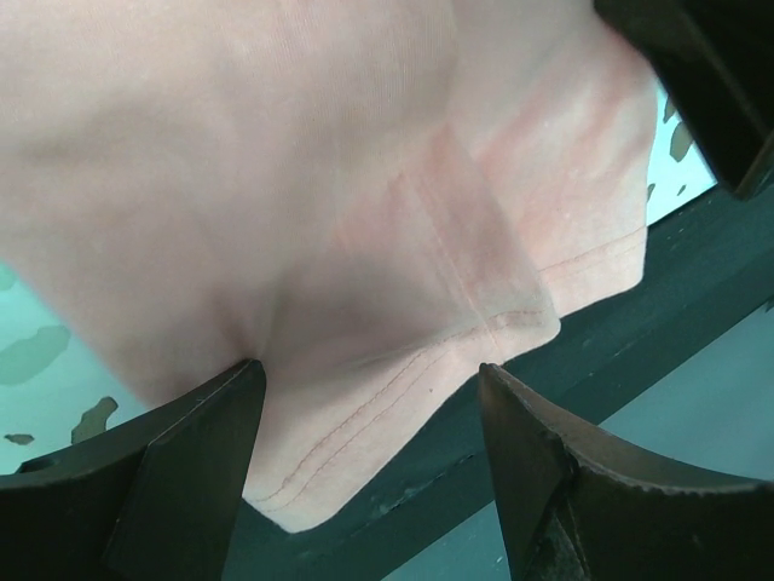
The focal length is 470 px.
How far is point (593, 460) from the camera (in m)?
0.074
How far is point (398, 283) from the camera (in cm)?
15.5
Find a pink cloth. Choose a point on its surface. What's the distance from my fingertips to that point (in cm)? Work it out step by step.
Where the fingertips would meet: at (368, 372), depth ≈ 14.8 cm
Pink cloth: at (367, 196), depth ≈ 14.3 cm
Forward = object depth - fingertip depth = 14.3 - 14.8 = -0.5 cm
Right of the fingertips ≈ 0.0 cm
Down from the fingertips ≈ -5.4 cm
Total distance = √(forward² + right² + down²) = √((-0.5)² + 0.0² + (-5.4)²) = 5.4 cm
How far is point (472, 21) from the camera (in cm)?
12.8
